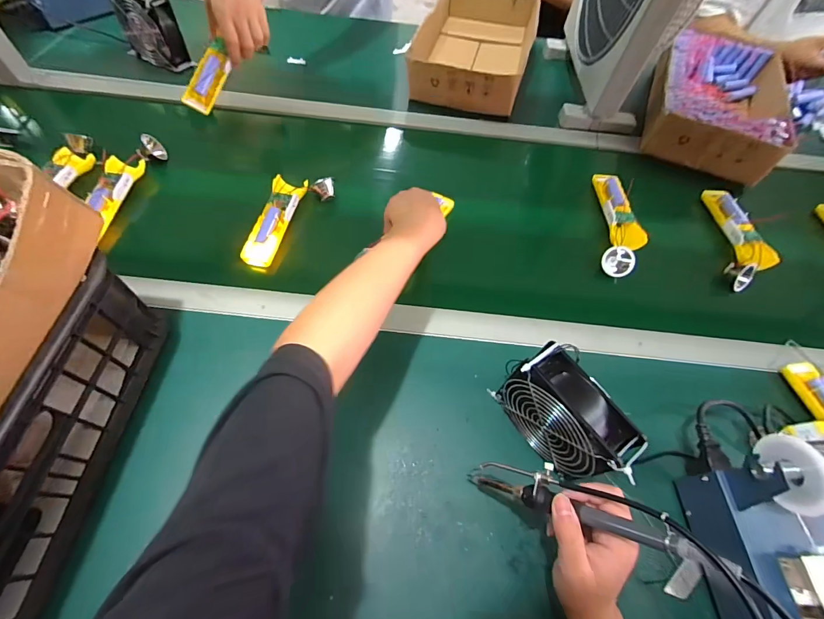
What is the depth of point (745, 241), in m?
0.61
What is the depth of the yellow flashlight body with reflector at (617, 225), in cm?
63.6
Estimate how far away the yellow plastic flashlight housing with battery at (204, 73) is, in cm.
65.9
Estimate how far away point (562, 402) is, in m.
0.38
